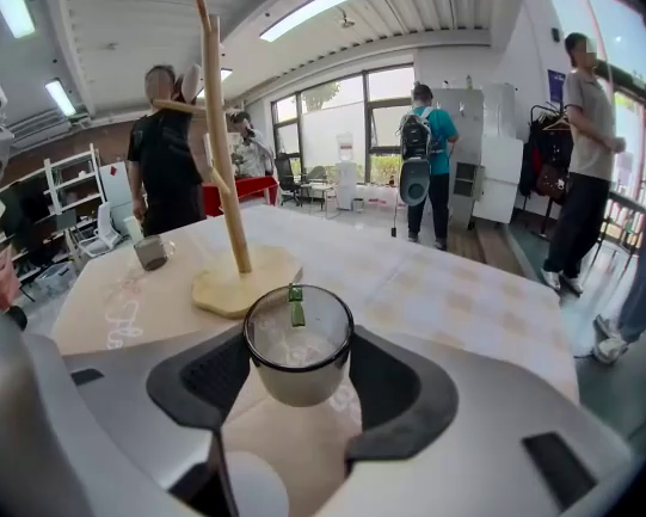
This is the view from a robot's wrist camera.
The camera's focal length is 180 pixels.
(1) Which object has the greater depth, point (147, 269) or point (324, 408)?
Solution: point (147, 269)
(2) Answer this for the image: point (399, 154) closer to the camera than point (334, 289)?
Solution: nope
(3) How far is point (430, 118) from where the picture was taken? I need it in millimetres.
Solution: 1269 millimetres
(4) how far is it point (324, 408) to point (334, 289)
I need it in millimetres.
Solution: 132 millimetres
(5) Distance of point (313, 122) from the lens? I need it in millimetres.
Solution: 3271 millimetres
(6) Depth estimate for point (326, 382), please. I need it in millimetres.
Solution: 88 millimetres
(7) How far is point (147, 269) from point (326, 382)? I need it in millimetres.
Solution: 361 millimetres
